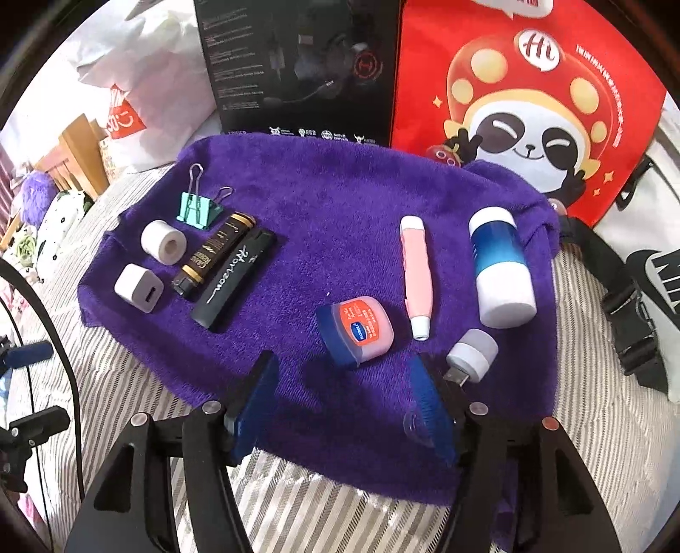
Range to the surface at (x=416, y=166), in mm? 179 millimetres from the camera.
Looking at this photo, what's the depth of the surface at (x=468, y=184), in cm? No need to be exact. About 17 centimetres.
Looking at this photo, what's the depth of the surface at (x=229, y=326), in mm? Estimated at 150 millimetres.
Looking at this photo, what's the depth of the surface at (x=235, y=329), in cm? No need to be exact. Somewhere near 15 centimetres.
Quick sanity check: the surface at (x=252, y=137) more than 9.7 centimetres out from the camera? yes
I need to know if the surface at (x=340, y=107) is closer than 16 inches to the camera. yes
